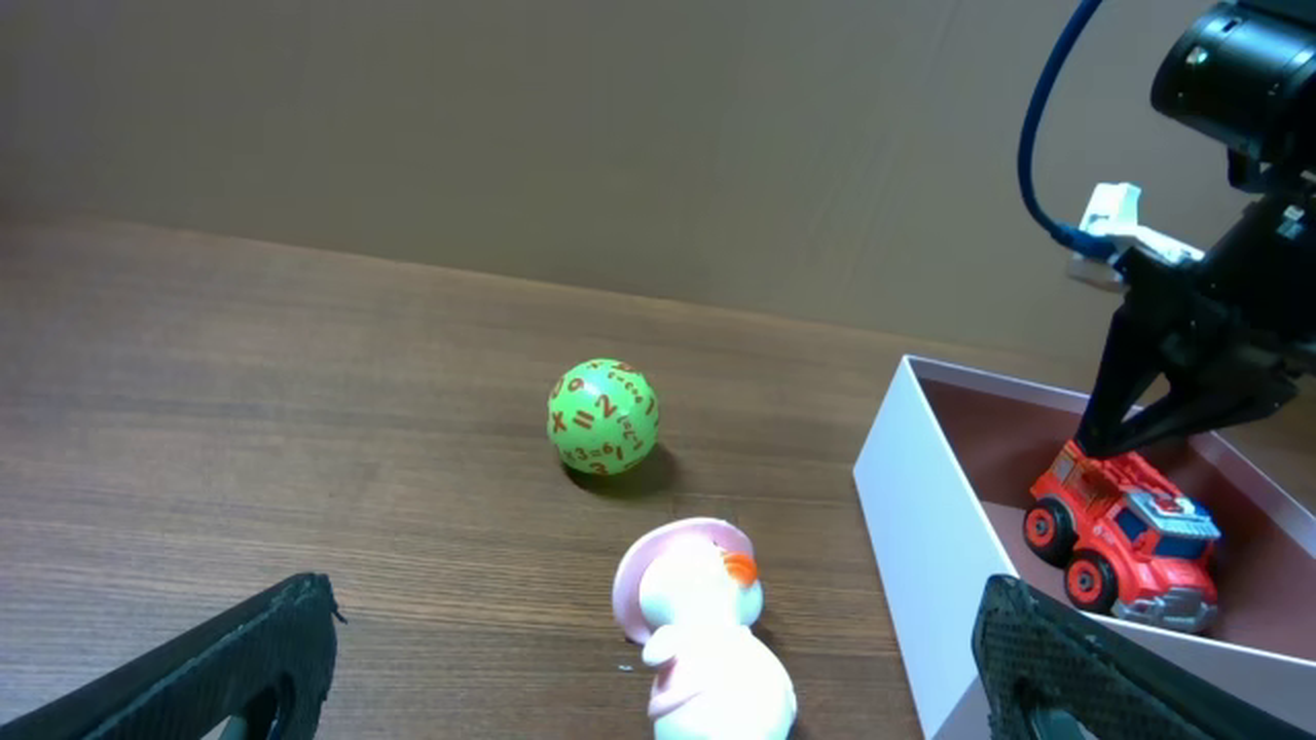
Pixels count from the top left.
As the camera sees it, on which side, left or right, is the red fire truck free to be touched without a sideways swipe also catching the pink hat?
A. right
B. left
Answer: A.
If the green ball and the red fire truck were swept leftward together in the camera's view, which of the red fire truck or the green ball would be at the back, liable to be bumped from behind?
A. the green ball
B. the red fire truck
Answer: B.
